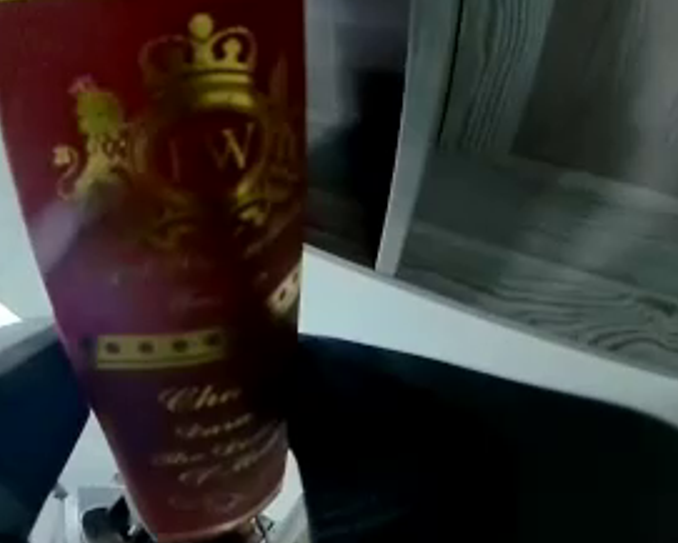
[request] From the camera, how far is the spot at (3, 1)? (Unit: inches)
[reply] 1.1 inches.
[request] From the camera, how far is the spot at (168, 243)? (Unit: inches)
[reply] 2.4 inches.
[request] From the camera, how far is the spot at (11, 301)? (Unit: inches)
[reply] 67.0 inches.
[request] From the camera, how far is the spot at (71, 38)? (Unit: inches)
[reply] 1.4 inches.
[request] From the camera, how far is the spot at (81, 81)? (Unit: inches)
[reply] 1.6 inches.
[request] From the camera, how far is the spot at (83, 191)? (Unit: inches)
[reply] 2.0 inches.
